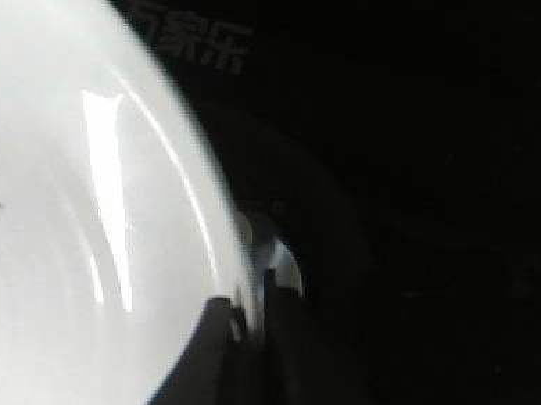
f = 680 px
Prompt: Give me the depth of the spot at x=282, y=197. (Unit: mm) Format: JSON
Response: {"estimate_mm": 197}

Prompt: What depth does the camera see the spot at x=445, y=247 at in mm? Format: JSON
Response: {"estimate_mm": 185}

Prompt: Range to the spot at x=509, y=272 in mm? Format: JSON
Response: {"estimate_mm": 181}

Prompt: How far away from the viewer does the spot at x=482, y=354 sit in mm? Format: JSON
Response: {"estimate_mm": 181}

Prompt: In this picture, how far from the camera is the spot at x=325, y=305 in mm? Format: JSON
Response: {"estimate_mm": 192}

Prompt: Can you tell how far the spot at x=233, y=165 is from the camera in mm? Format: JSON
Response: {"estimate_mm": 201}

